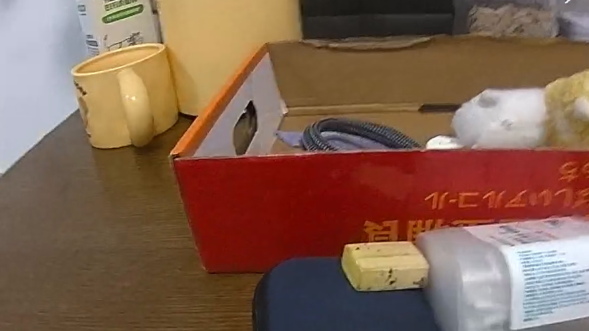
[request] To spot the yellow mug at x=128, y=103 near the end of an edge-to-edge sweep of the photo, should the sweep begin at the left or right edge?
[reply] Right.
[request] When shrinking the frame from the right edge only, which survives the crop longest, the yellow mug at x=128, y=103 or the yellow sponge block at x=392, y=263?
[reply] The yellow mug.
